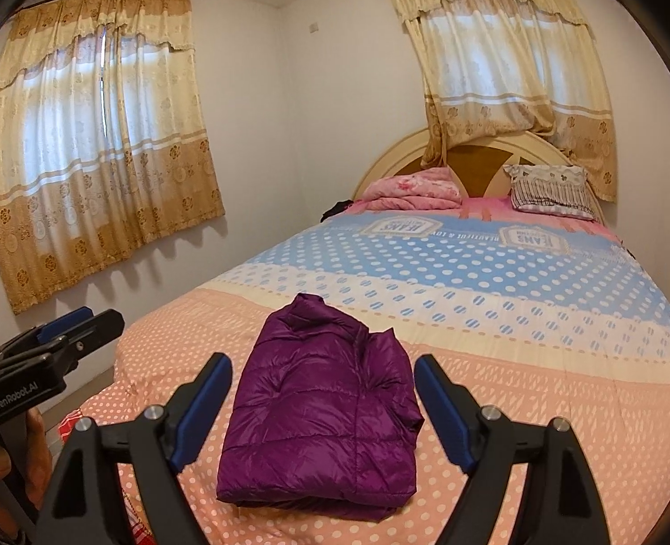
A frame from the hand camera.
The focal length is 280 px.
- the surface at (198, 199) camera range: 4.9 ft
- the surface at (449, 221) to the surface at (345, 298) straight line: 2.5 ft
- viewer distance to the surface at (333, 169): 7.0 ft
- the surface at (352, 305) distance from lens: 2.0 ft
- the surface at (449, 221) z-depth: 3.7 ft
